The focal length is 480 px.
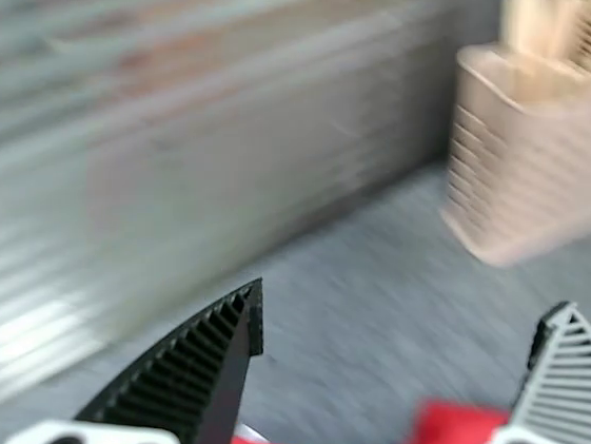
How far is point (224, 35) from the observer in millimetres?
298

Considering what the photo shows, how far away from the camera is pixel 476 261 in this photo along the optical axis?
367 mm

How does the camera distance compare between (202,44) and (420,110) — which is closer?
(202,44)

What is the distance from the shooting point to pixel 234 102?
0.333m

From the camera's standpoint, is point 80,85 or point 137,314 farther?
point 137,314

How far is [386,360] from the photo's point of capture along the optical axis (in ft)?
1.066

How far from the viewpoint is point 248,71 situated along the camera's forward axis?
1.061ft

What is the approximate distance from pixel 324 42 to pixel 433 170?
0.491 feet

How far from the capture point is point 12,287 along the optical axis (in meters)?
0.335

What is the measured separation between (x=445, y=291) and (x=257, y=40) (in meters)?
0.220

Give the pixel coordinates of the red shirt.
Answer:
(457,437)

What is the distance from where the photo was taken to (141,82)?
11.38 inches

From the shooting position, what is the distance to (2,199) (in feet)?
0.956

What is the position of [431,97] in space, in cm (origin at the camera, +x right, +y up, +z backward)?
(12.1, 11.0, -42.9)

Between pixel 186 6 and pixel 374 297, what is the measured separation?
0.230m

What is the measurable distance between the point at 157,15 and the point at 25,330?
25.8 cm

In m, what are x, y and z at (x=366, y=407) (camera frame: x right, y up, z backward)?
(0.045, -0.118, -0.308)
